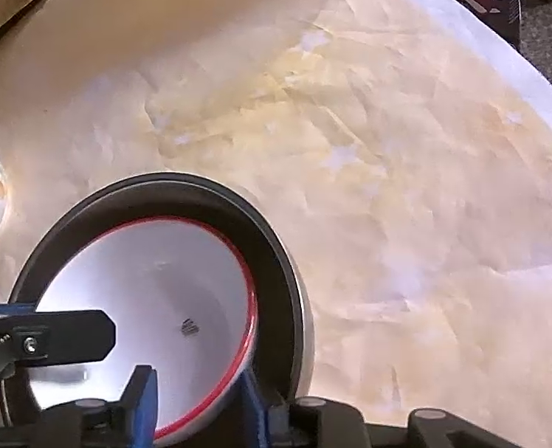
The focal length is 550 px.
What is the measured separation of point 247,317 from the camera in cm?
15.4

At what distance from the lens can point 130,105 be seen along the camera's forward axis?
0.29 m

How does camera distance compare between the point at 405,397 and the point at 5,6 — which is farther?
the point at 5,6

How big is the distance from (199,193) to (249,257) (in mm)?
27

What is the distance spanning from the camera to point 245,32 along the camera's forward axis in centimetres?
28.4

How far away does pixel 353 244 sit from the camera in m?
0.22

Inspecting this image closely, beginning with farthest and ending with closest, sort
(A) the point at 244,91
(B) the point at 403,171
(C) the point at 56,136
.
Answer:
1. (C) the point at 56,136
2. (A) the point at 244,91
3. (B) the point at 403,171

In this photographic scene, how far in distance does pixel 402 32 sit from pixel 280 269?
14.9 cm

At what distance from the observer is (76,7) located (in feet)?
0.95

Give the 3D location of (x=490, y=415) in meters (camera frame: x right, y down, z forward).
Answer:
(0.074, 0.063, 0.168)

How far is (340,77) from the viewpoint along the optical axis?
0.821 feet

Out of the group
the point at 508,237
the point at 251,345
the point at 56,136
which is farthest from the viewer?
the point at 56,136

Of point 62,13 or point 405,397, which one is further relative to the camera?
point 62,13

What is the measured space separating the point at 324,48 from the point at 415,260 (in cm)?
11.7

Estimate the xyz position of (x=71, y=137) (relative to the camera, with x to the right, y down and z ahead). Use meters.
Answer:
(-0.116, -0.051, 0.299)

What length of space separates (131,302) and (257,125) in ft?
0.38

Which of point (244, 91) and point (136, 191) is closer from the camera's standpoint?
point (136, 191)

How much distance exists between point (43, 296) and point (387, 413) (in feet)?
0.42

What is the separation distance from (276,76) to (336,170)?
0.06 m

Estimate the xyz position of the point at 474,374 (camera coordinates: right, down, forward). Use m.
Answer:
(0.070, 0.051, 0.177)

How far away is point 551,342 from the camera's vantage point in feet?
0.57

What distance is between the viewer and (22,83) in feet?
1.04

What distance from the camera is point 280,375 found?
0.486ft
